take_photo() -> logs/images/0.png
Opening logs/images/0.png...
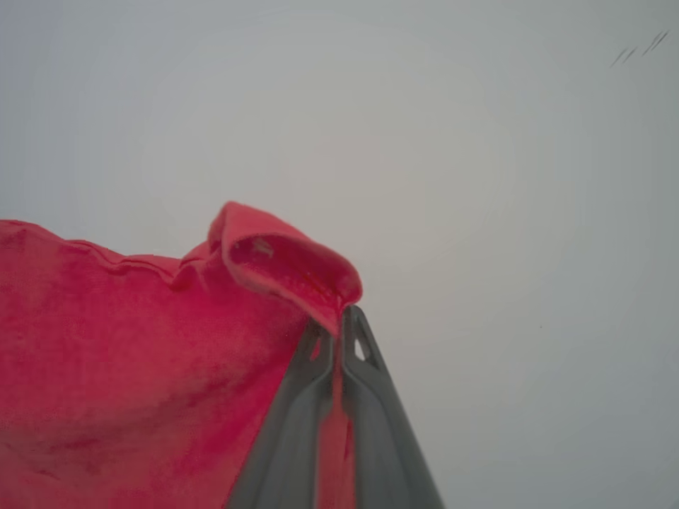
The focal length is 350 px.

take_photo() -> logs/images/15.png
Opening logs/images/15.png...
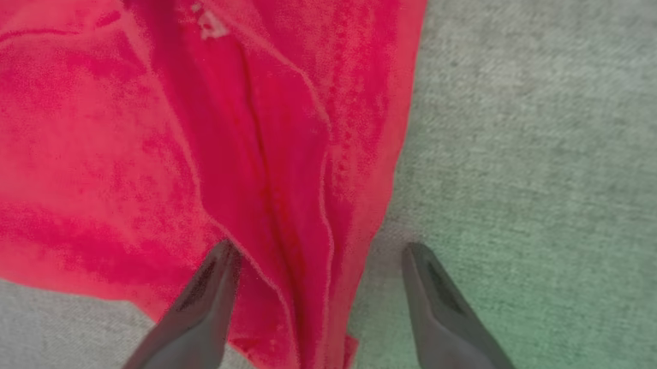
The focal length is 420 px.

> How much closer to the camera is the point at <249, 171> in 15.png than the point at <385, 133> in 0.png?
29.1 cm.
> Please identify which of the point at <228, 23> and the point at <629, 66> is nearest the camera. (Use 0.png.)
The point at <629, 66>.
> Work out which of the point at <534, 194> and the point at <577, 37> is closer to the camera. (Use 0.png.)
The point at <577, 37>.
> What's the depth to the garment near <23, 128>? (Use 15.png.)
11.3 cm.
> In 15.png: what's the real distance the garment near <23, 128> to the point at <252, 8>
7.7 cm.
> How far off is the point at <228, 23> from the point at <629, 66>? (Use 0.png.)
39.1 cm.
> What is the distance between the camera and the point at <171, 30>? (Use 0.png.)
40.1 cm.
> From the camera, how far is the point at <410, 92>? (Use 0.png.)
36.8 cm.
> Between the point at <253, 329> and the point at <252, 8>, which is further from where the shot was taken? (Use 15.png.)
The point at <253, 329>.
